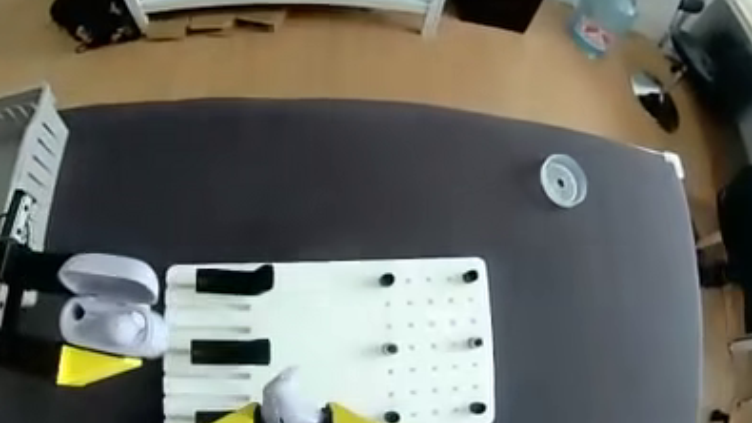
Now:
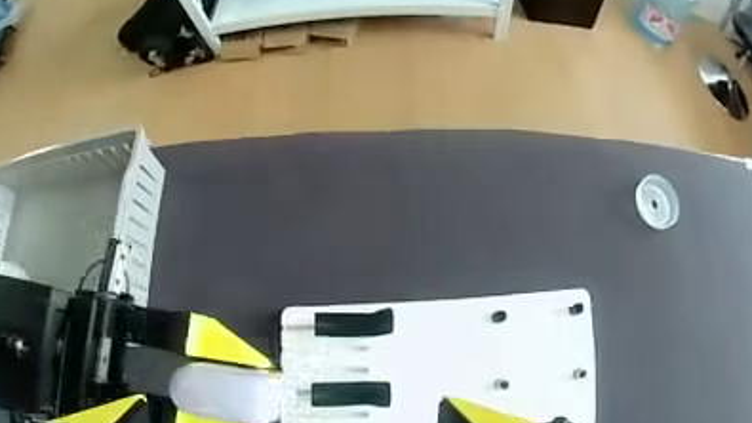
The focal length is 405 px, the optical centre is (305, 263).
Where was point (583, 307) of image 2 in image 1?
[478, 275]
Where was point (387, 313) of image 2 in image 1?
[268, 271]
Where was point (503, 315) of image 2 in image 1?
[391, 278]
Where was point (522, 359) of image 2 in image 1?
[412, 324]
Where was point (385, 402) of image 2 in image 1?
[264, 361]
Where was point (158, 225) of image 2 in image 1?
[57, 184]
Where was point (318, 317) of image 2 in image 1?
[200, 273]
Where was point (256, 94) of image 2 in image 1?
[176, 74]
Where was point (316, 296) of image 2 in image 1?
[204, 254]
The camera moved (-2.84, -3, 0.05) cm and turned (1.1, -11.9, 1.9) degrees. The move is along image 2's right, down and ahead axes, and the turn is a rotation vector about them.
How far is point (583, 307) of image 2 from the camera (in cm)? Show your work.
Same point in image 1: (478, 275)
Lens distortion: too large to triangulate
Depth ≈ 30.7 cm
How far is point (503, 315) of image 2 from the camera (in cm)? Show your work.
Same point in image 1: (391, 278)
Lens distortion: too large to triangulate
Depth ≈ 32.1 cm
